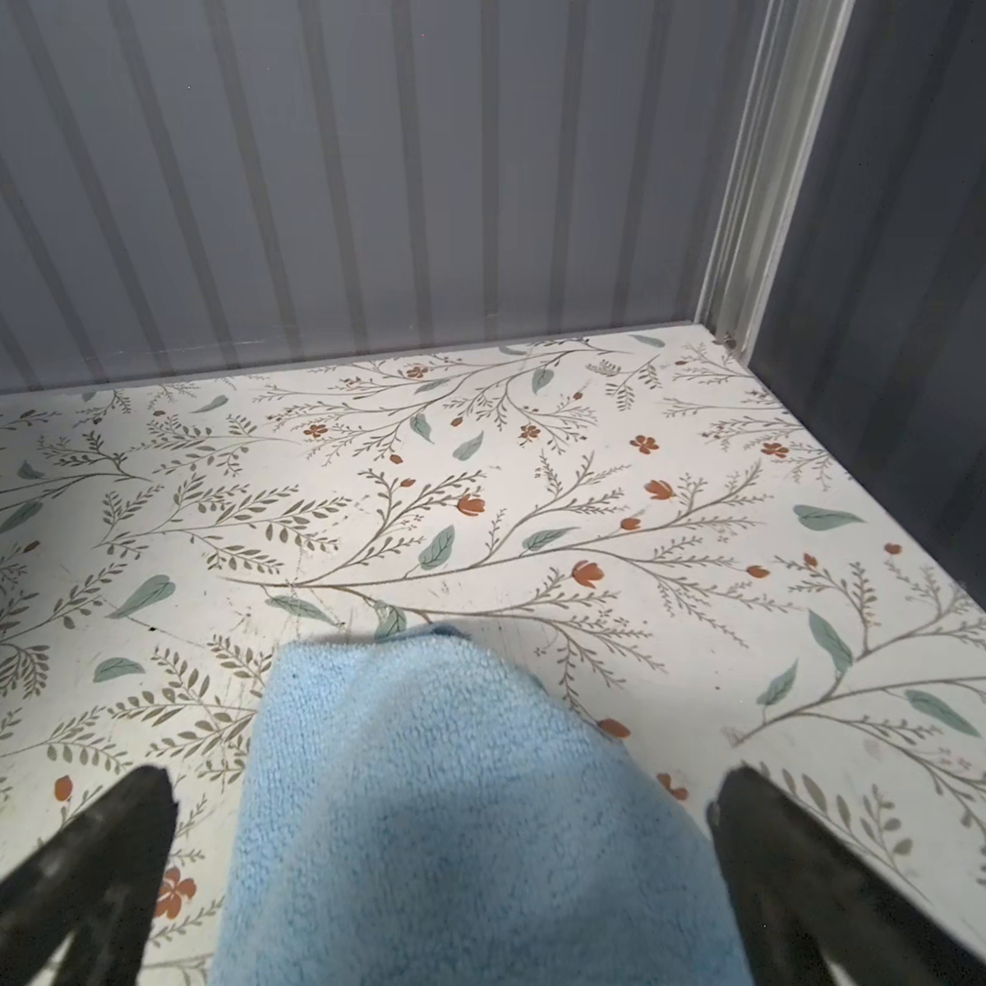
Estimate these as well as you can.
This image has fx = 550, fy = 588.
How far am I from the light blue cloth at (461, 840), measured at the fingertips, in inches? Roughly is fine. 2 inches.
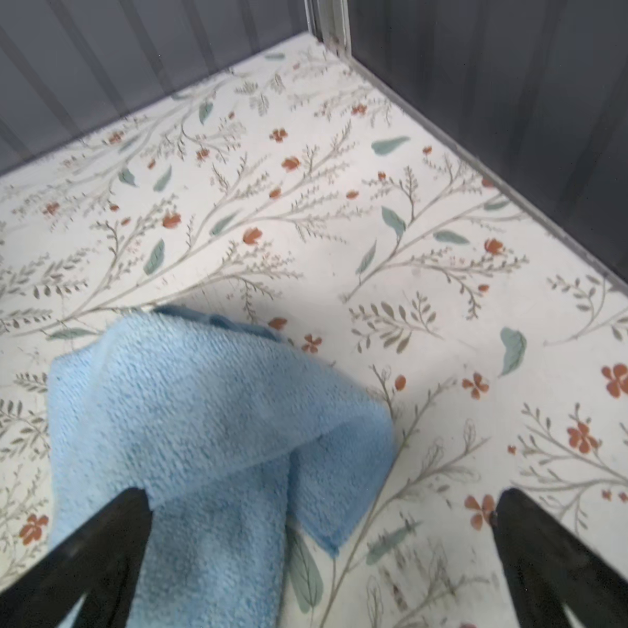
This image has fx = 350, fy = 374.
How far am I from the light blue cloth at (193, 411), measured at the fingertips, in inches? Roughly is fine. 3 inches.
